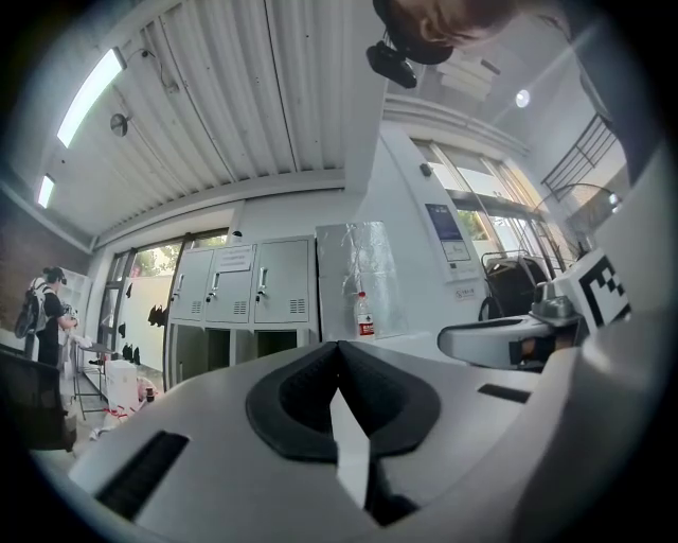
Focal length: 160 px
The camera's distance to point column 331, row 134 comes out to forty-eight inches.
As far as I can tell, point column 466, row 319 is forty-three inches from the camera.
The depth of point column 202, row 268 is thirty inches.
